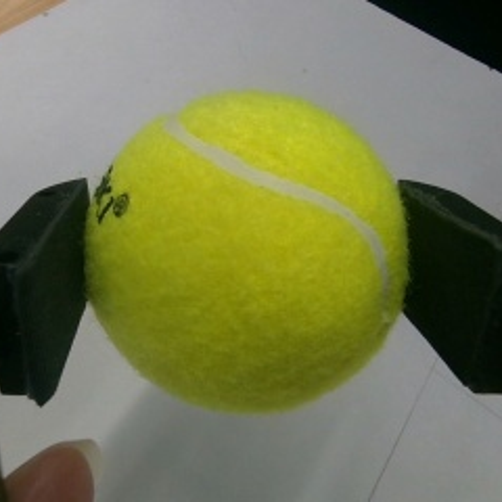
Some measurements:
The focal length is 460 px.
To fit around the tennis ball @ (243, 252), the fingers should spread 7 cm.
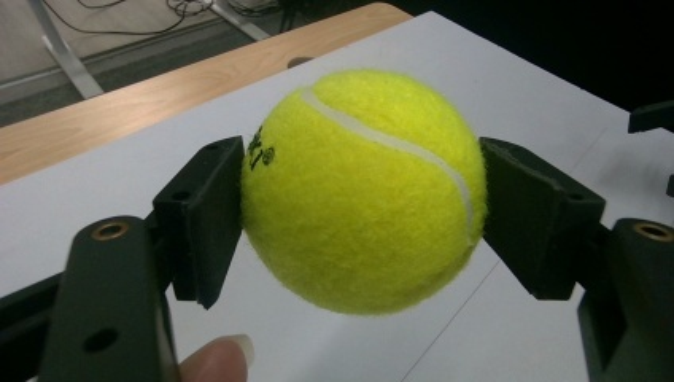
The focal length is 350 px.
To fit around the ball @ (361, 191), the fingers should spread 7 cm.
